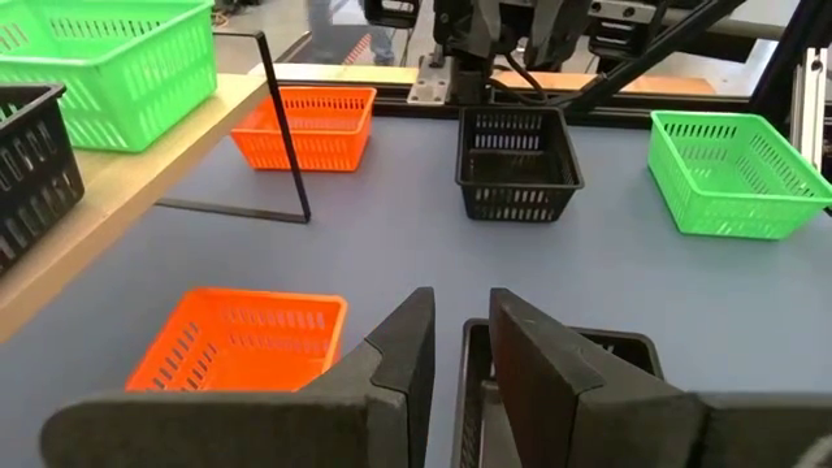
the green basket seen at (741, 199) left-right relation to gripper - right
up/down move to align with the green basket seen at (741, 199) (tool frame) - down 0.032 m
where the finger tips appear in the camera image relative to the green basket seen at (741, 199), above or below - below
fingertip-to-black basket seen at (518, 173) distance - 0.383 m
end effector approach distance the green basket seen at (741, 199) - 0.238 m
